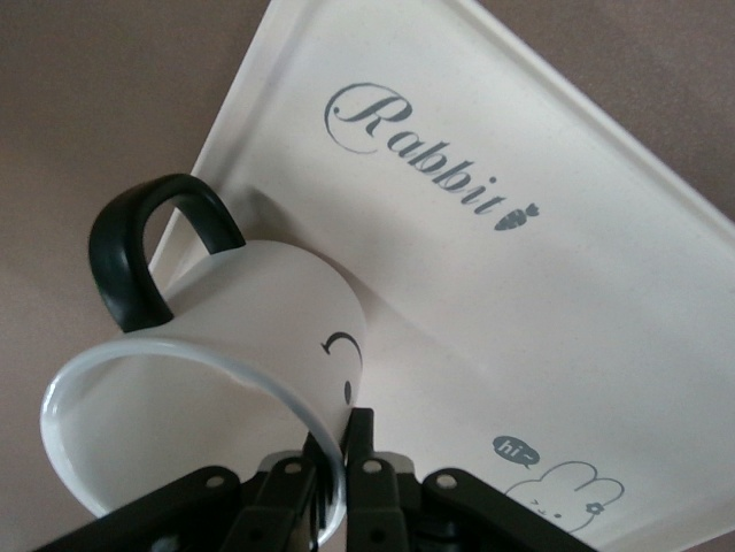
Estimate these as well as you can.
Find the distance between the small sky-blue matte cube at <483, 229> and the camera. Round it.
I can't spot any small sky-blue matte cube.
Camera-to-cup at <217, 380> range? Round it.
The cup at <217, 380> sits about 8 in away.
